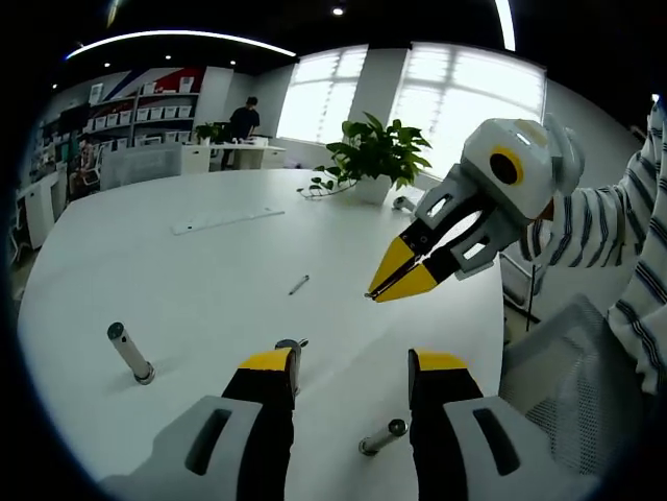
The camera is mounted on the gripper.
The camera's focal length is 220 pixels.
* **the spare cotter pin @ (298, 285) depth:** 31 centimeters.
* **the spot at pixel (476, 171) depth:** 14 centimeters.
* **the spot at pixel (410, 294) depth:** 16 centimeters.
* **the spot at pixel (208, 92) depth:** 299 centimeters.
